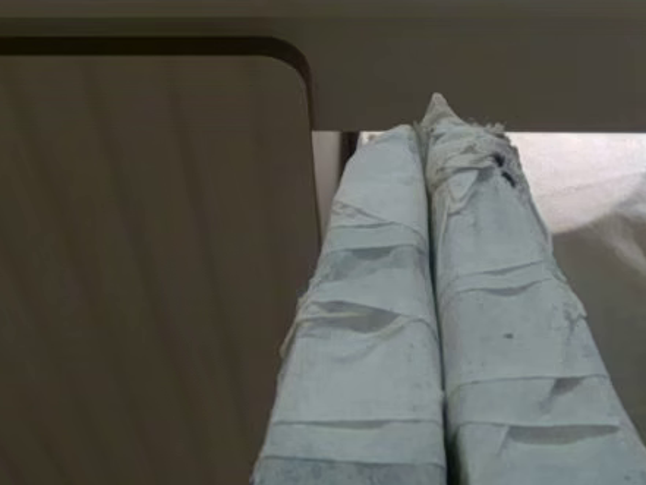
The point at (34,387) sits seventy-five centimetres from the camera.
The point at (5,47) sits forty-seven centimetres from the camera.
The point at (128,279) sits sixty-two centimetres from the camera.
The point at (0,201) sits fifty-six centimetres from the camera.
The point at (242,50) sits forty-six centimetres from the camera.
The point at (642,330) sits seventy-six centimetres from the camera.
